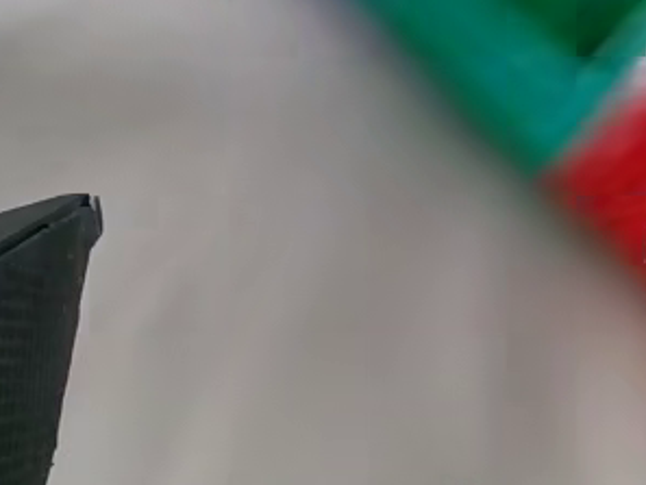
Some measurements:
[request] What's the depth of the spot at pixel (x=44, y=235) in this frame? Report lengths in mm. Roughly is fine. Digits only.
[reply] 86
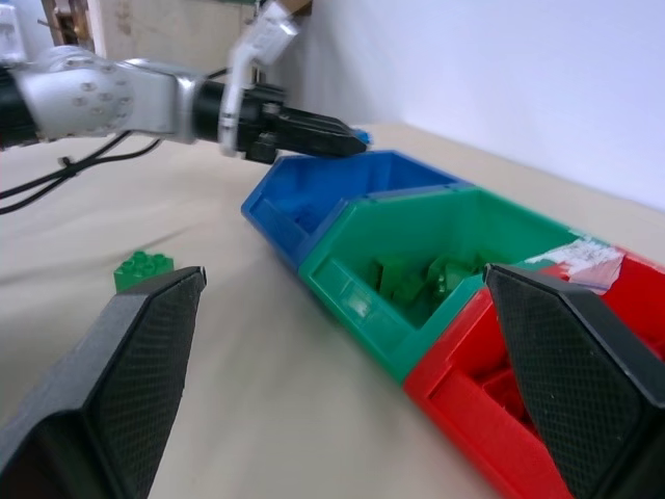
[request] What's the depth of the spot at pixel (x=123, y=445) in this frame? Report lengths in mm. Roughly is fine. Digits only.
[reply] 62
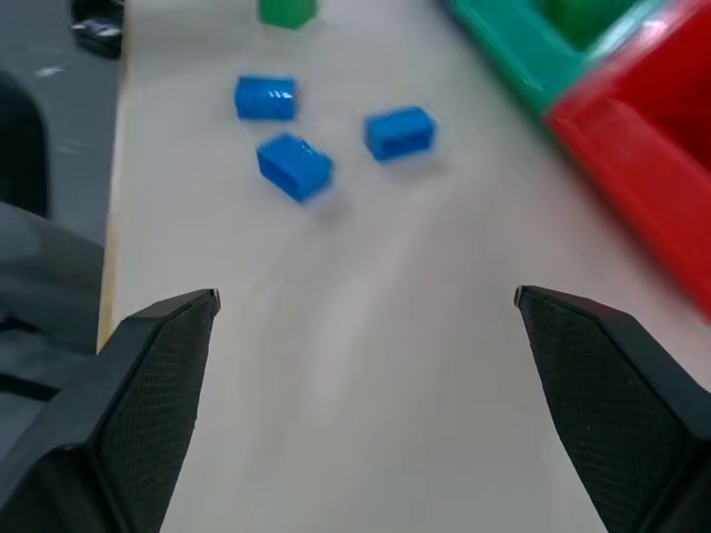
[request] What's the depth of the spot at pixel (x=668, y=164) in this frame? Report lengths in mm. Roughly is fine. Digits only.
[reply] 166
